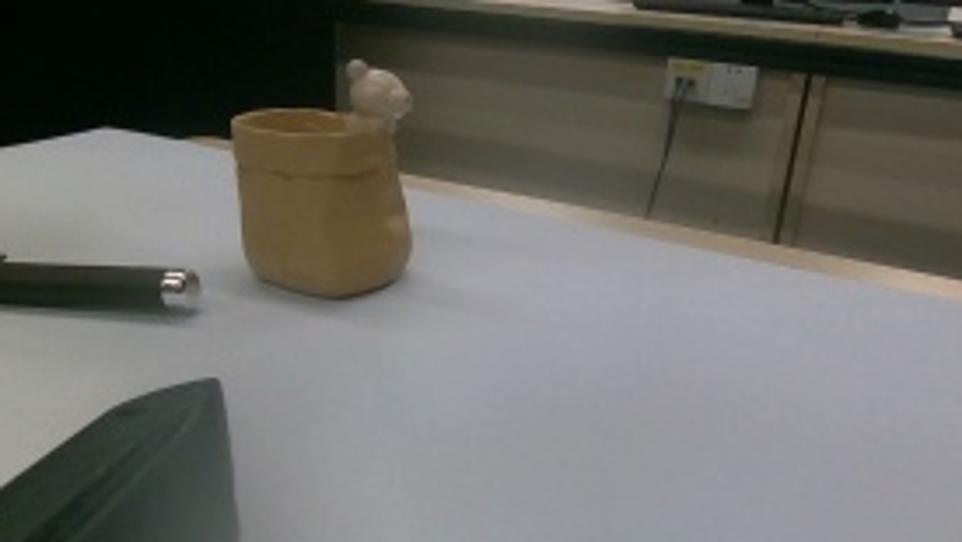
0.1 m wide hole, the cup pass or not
yes
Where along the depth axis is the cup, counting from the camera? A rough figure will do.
The cup sits about 0.35 m away.
